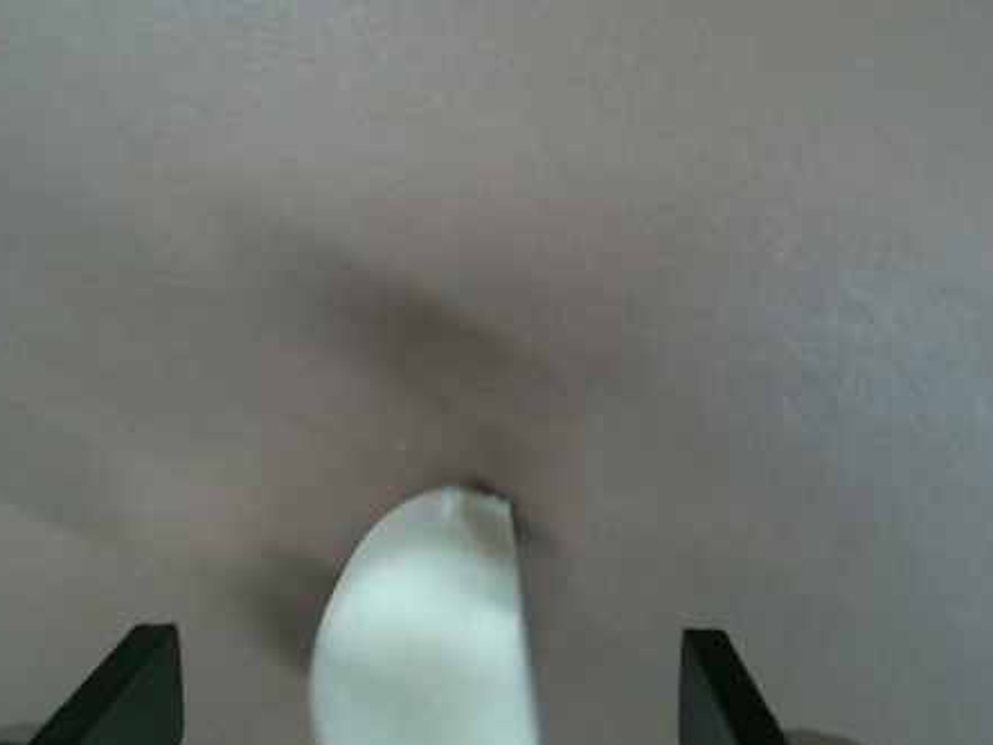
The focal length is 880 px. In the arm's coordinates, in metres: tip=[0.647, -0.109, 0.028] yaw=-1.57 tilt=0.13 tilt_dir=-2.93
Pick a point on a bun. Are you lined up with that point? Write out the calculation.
Bun: pixel (428, 669)
Going straight down, the gripper lands at: (429, 681)
Offset right in the picture: about 0.000 m
Offset up in the picture: about 0.003 m
Picture right, in the arm's axes = (cos(yaw), sin(yaw)) = (cos(-1.57), sin(-1.57)) = (0.001, -1.000)
Picture up, in the arm's axes = (-sin(yaw), cos(yaw)) = (1.000, 0.001)
Move = offset right * picture right + offset up * picture up = 0.000 * (0.001, -1.000) + 0.003 * (1.000, 0.001) = (0.003, 0.000) m
Target = tip + move = (0.647, -0.109) + (0.003, 0.000) = (0.650, -0.109) m
Distance to move = sqrt(0.003^2 + 0.000^2) = 0.003 m
Lined up (within 0.02 m)? 0.003 < 0.02, so yes
